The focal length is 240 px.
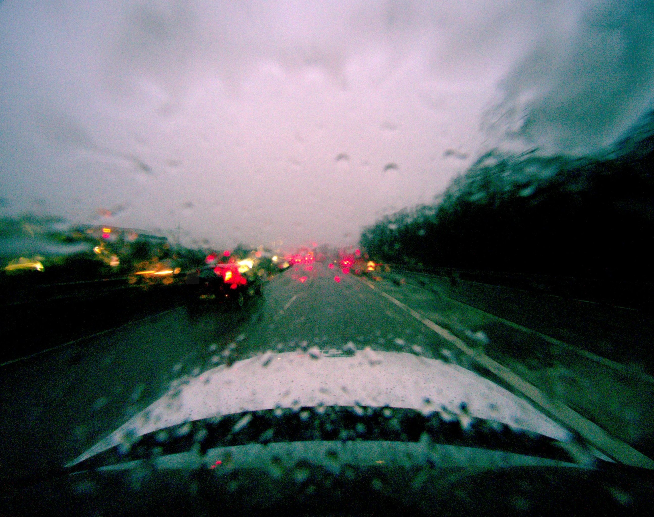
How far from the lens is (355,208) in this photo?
68.5ft

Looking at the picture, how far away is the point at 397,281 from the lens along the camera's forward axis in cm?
2068

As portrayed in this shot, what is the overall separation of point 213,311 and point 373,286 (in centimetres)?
1631

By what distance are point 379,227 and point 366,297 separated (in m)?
6.03

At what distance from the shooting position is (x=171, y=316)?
19.6 ft

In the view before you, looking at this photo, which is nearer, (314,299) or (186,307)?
(186,307)

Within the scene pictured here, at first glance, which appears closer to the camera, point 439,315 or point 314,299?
point 439,315

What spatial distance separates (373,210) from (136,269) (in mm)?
24423

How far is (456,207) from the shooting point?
3421 cm

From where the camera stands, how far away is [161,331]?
5.79m

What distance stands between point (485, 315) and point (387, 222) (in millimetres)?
15245

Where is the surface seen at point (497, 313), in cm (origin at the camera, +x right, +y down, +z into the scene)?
(426, 143, 630)

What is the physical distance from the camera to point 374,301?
20.8m

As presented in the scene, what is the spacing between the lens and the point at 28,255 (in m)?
55.7

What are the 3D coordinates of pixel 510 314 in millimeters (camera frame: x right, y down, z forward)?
(4661, 1484, 6360)

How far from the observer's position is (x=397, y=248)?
20864mm

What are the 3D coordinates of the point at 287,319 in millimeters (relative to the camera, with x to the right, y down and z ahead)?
(-1119, 1569, 6220)

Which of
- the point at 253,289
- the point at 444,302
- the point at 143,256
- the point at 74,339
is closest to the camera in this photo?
the point at 74,339

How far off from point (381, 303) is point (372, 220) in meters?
7.04

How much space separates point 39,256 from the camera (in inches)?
1788

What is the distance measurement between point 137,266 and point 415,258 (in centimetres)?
3033

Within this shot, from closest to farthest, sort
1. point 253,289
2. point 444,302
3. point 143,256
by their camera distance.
point 444,302, point 253,289, point 143,256

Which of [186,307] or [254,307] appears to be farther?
[254,307]
